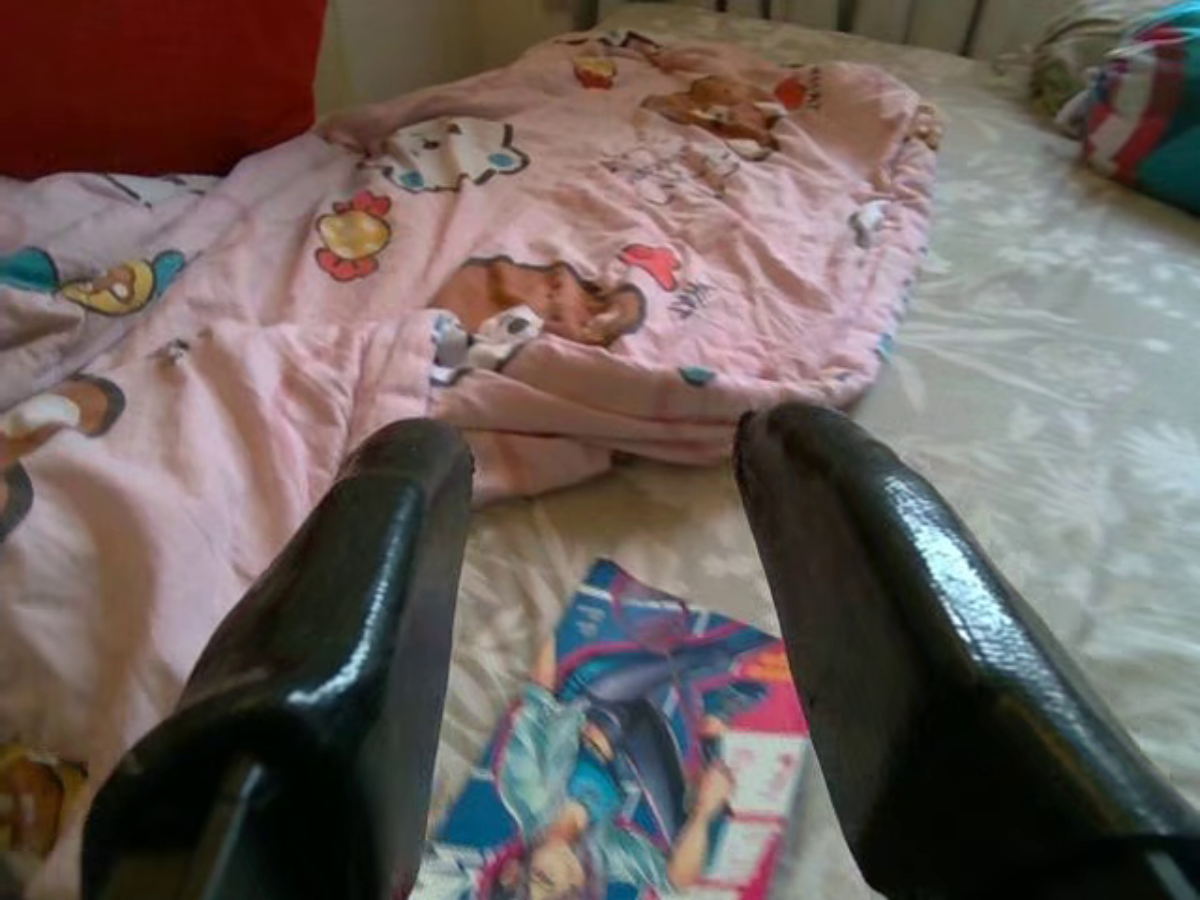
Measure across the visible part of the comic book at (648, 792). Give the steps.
True size ≈ 14.7 cm
Edges: (500, 723), (777, 853)
Apparent size = √((777 - 500)² + (853 - 723)²) = 306 px
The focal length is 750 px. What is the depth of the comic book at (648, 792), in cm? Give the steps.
Depth = focal length × true size / apparent size = 750 × 14.7 / 306 = 36.0 cm
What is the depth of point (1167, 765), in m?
0.399
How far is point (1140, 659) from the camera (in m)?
0.446
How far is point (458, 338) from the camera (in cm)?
54.7
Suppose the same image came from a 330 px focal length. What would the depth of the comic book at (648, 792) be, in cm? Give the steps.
Depth = focal length × true size / apparent size = 330 × 14.7 / 306 = 15.9 cm
